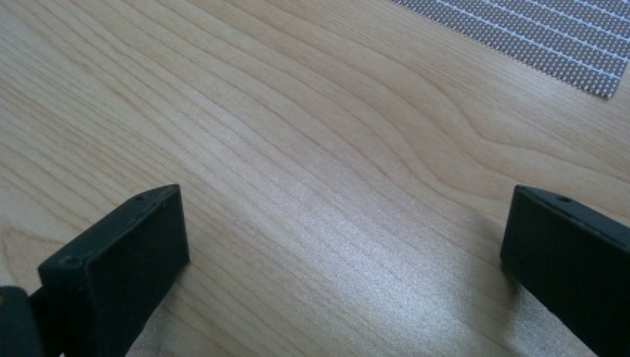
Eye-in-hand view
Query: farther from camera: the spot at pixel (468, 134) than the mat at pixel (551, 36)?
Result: nope
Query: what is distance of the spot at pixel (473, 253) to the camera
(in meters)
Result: 0.096 m
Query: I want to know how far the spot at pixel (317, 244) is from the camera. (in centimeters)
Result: 9.7 cm
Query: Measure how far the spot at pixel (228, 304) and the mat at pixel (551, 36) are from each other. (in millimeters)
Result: 164 mm
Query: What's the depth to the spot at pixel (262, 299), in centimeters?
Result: 9.0 cm
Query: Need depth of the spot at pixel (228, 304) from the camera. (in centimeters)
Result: 9.0 cm
